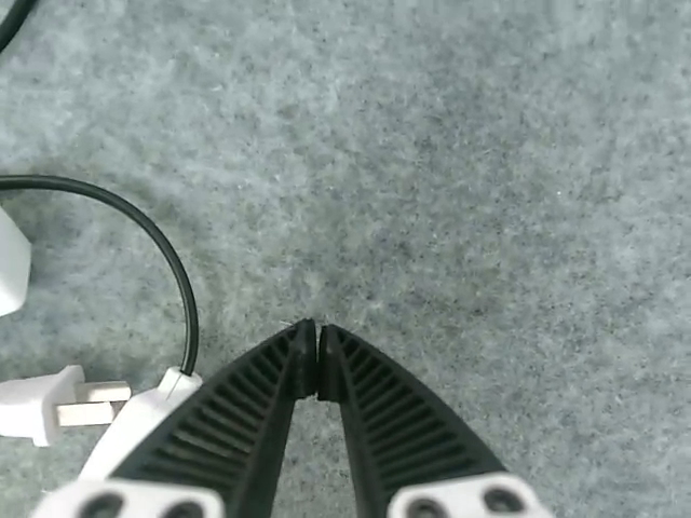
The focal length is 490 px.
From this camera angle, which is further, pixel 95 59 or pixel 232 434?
pixel 95 59

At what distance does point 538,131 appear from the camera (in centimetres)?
16.1

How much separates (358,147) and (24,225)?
106 millimetres

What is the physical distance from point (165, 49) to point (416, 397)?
0.428ft

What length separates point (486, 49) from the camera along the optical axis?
6.31 inches

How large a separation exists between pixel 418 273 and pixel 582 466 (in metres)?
0.082

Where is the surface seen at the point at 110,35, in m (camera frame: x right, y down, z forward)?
(-0.077, -0.070, 0.153)

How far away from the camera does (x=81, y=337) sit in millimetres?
150

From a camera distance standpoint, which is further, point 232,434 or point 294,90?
point 294,90

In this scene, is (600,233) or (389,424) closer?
(389,424)

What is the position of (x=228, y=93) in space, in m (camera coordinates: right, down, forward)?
(-0.041, -0.053, 0.154)

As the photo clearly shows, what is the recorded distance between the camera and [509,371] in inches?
6.19

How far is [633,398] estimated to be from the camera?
0.160m

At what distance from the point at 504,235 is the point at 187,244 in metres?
0.101

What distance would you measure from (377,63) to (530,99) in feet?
0.170

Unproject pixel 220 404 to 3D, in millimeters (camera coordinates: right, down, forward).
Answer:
(-27, 28, 95)

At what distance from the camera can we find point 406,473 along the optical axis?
3.21 inches

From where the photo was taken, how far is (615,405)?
15.9 centimetres

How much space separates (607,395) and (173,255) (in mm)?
144

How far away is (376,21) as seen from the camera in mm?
158

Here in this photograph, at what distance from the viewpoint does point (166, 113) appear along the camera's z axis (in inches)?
6.02
